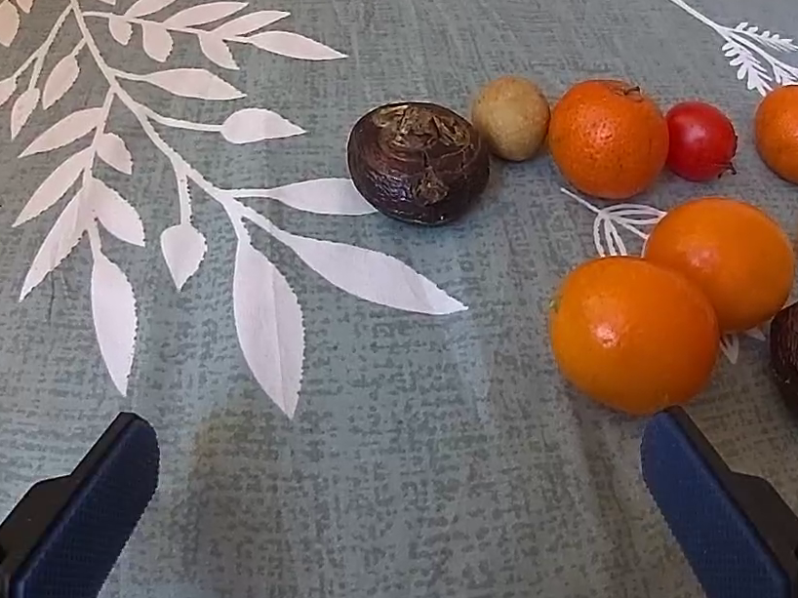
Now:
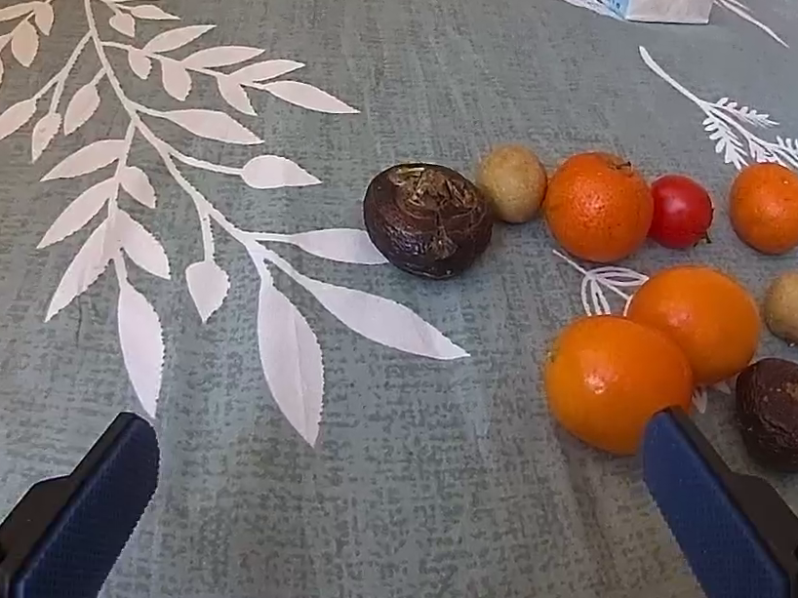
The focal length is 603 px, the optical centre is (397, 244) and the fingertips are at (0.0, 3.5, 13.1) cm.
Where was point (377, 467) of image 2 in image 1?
[362, 439]
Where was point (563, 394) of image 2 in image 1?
[570, 349]
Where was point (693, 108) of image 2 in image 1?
[709, 33]
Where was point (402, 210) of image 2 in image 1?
[385, 152]
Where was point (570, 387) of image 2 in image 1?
[577, 341]
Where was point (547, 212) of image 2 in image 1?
[551, 146]
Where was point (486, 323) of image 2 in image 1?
[486, 271]
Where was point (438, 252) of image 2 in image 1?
[428, 195]
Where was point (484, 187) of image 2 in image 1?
[479, 123]
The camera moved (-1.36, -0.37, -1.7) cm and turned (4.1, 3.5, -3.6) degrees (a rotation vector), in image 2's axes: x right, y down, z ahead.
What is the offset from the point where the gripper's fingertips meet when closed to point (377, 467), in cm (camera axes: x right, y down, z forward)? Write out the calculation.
In image 1: (362, 439)
Lens distortion: small
With the camera's turn undone = (362, 439) rotated by (-4.1, -3.5, 3.6) degrees = (309, 485)
Shift in x = 309 - 377 = -68 px
Pixels from centre = 309 - 397 = -88 px
Depth = (focal length * move right - pixels from centre * move ahead) / shift = (603 * (-1.36) - (-88) * (-1.7)) / (-68) = (-820.08 - 149.6) / (-68) = -969.68 / (-68) = 14.3 cm
Right of the camera: about -0.5 cm
Down from the camera: about 5.6 cm
Offset = (right, down, depth) - fingertips = (-0.5, 5.6, 14.3) - (0.0, 3.5, 13.1) = (-0.5, 2.1, 1.2) cm
Would the fingertips close on that exact spot? no
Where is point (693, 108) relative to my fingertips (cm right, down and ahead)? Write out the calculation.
In image 1: (709, 33)
Lens distortion: too large to triangulate
Depth: about 29.4 cm
Right of the camera: about 16.1 cm
Down from the camera: about -7.4 cm
Offset = (right, down, depth) - fingertips = (16.1, -7.4, 29.4) - (0.0, 3.5, 13.1) = (16.1, -10.9, 16.3) cm
Would the fingertips close on that exact spot? no
